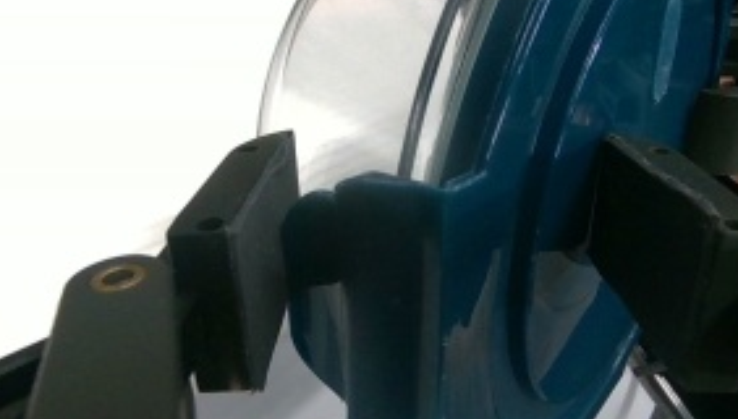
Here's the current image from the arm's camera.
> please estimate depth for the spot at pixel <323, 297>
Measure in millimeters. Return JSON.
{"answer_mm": 107}
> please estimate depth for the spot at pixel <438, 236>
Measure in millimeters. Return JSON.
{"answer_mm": 79}
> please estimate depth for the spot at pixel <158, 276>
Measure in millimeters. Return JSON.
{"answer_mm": 75}
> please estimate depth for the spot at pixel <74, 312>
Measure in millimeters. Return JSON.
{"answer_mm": 69}
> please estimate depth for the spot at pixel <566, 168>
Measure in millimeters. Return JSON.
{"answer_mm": 94}
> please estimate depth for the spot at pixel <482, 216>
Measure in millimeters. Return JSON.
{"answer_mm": 84}
